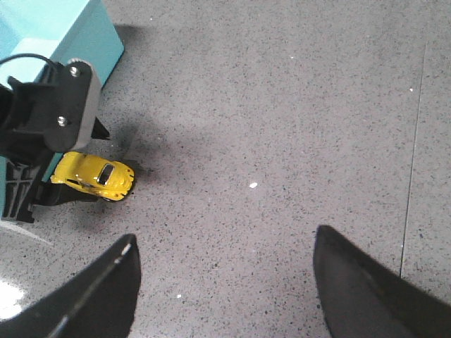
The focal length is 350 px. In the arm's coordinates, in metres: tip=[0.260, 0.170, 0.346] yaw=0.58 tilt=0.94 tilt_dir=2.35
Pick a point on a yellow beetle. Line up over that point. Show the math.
Yellow beetle: pixel (94, 175)
Where the gripper would land: (303, 330)
Error right in the picture ~ -0.206 m
Error up in the picture ~ 0.161 m
Picture right, in the arm's axes = (cos(yaw), sin(yaw)) = (cos(0.58), sin(0.58)) = (0.836, 0.548)
Picture up, in the arm's axes = (-sin(yaw), cos(yaw)) = (-0.548, 0.836)
Move = error right * picture right + error up * picture up = -0.206 * (0.836, 0.548) + 0.161 * (-0.548, 0.836) = (-0.260, 0.022) m
Target = tip + move = (0.260, 0.170) + (-0.260, 0.022) = (0.000, 0.192) m
Distance to move = sqrt((-0.260)**2 + 0.022**2) = 0.261 m
Lined up before moving (within 0.02 m)? 0.261 >= 0.02, so no
